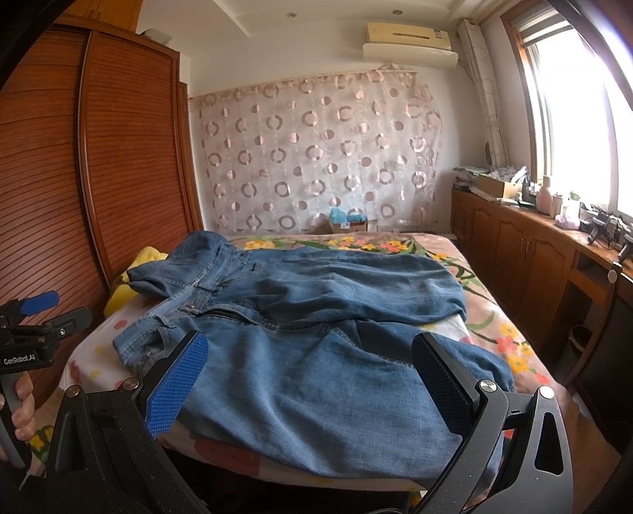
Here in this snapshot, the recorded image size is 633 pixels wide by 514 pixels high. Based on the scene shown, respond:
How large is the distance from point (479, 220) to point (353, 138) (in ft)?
4.061

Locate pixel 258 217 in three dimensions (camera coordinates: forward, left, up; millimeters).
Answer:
(2274, 495, 428)

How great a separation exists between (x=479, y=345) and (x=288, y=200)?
6.371 ft

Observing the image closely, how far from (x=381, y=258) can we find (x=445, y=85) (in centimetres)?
219.3

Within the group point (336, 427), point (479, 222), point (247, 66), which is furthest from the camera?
point (247, 66)

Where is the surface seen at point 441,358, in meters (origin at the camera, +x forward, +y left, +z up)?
(0.078, -0.050, -0.037)

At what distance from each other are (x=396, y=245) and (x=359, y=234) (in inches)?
11.72

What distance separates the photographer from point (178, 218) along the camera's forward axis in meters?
1.264

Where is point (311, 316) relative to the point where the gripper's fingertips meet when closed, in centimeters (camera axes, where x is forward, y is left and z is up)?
(19.4, -0.2, -3.7)

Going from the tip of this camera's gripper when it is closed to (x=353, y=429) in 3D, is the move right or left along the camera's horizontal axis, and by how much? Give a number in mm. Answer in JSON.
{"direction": "right", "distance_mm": 37}

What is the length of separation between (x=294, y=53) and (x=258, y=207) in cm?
156.0

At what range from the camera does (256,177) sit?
6.959 ft

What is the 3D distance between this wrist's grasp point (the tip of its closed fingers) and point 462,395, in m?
0.085

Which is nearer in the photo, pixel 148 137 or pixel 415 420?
pixel 415 420

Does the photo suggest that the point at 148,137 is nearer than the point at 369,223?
Yes

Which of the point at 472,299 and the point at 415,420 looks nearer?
the point at 415,420

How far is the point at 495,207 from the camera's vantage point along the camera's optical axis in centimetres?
125.6

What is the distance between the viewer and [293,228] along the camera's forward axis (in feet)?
7.466

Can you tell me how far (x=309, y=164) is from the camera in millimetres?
2027

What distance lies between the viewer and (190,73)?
1752 mm

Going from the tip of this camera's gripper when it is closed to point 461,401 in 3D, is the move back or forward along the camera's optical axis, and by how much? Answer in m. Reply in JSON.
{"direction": "back", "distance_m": 0.071}

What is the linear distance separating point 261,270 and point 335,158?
177.4 cm

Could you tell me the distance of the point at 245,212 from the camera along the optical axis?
2.271 m

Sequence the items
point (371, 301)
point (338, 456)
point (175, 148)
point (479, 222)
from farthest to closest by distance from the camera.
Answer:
point (479, 222) → point (175, 148) → point (371, 301) → point (338, 456)

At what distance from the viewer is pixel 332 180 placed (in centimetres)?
206.6

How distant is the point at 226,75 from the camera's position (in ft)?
5.755

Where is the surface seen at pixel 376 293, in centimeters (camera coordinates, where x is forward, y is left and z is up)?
(40.1, -11.3, -5.3)
